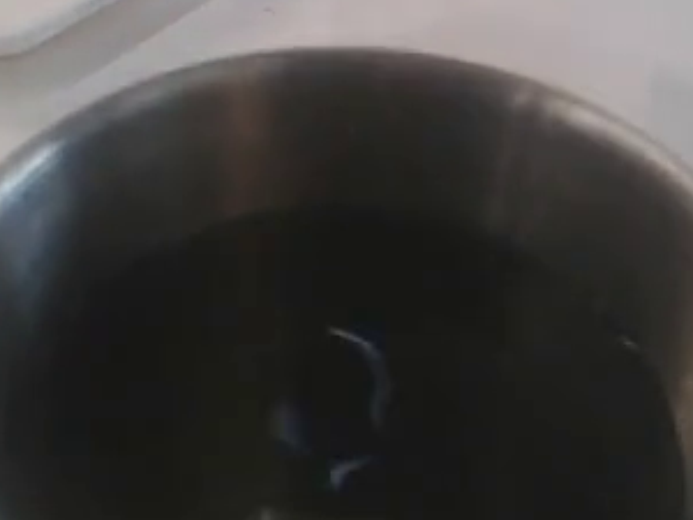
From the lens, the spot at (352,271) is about 164 millimetres away.
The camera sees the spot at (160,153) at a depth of 145 millimetres.
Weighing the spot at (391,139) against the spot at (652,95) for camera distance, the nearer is the spot at (391,139).
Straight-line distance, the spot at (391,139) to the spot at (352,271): 22 millimetres.
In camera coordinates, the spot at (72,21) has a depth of 383 millimetres.
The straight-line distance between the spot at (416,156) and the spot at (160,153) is 34 millimetres.
